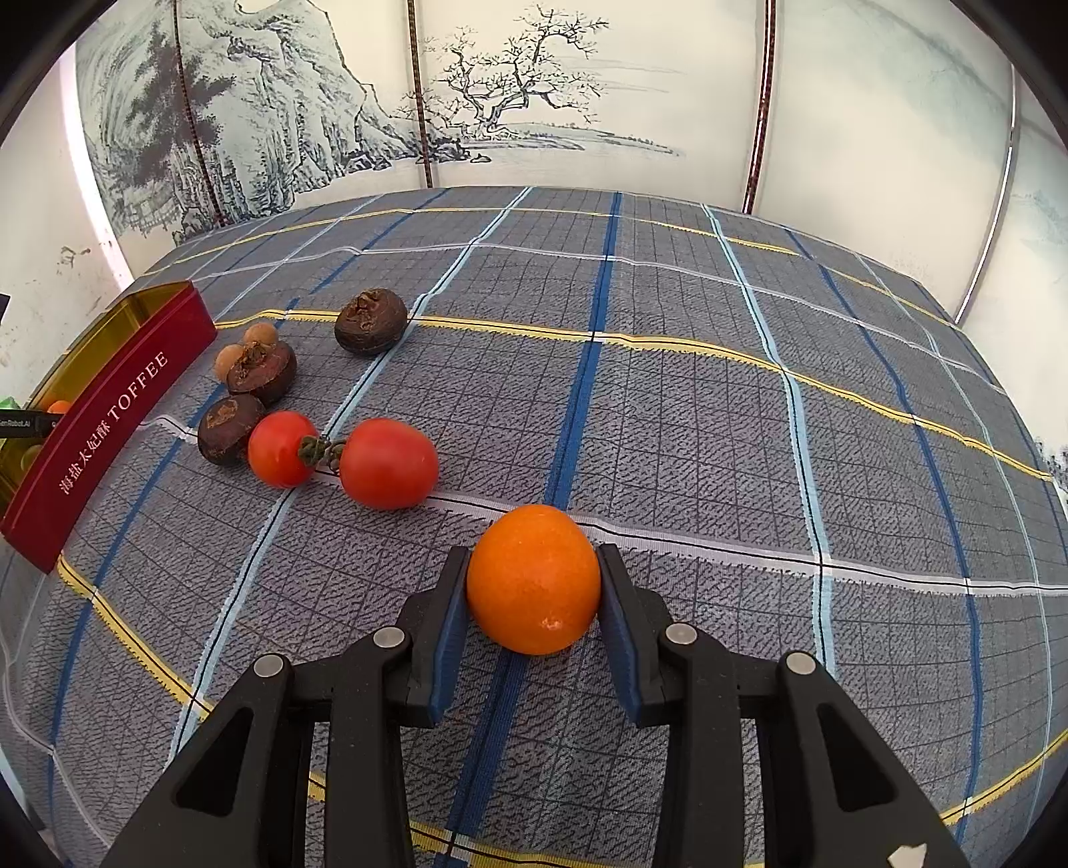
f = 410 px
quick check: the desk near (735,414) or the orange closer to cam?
the orange
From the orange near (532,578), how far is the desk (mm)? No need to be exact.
around 128 millimetres
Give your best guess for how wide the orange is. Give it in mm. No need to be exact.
around 36 millimetres
